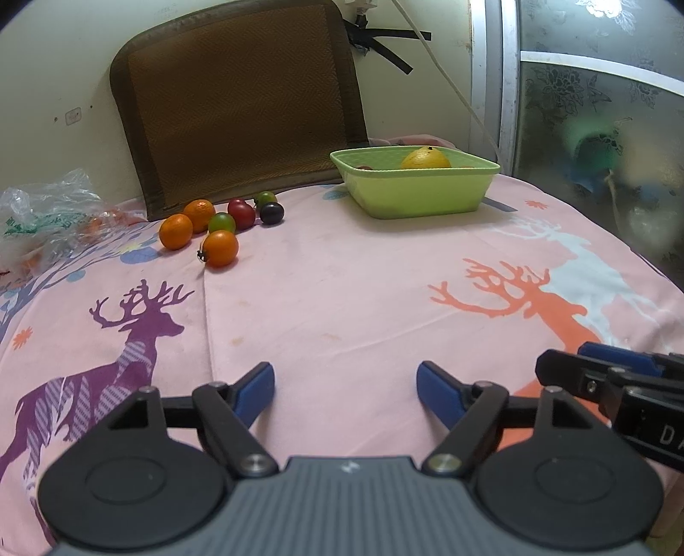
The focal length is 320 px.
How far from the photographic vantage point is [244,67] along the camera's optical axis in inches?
14.66

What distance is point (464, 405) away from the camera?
98mm

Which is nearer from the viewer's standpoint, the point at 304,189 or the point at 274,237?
the point at 274,237

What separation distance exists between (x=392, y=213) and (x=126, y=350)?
0.867 feet

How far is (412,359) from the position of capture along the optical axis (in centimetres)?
16.8

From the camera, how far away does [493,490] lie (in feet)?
0.154

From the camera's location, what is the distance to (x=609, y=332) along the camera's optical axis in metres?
0.168

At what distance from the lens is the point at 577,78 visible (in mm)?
334

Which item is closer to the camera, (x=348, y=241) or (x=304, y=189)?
(x=348, y=241)

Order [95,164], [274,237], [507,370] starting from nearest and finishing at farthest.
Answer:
1. [507,370]
2. [274,237]
3. [95,164]

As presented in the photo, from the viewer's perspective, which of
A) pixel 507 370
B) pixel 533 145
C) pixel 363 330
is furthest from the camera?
pixel 533 145

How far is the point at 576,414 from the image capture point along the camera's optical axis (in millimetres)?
70

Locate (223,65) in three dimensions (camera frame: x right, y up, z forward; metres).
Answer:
(-0.189, 0.343, 0.360)

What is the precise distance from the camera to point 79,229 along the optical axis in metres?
0.336

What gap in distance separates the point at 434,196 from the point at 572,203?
0.369 metres

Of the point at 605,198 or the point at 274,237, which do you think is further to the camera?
the point at 605,198

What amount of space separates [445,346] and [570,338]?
0.292 feet

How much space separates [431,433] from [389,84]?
0.561 meters

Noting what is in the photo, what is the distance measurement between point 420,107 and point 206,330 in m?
0.552

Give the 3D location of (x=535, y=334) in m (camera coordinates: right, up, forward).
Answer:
(0.117, -0.026, 0.176)

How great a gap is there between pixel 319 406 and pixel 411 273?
0.413 ft

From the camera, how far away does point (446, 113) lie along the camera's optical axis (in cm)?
54.4

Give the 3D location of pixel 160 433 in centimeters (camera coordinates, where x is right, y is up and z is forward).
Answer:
(-4.8, -3.5, 6.4)
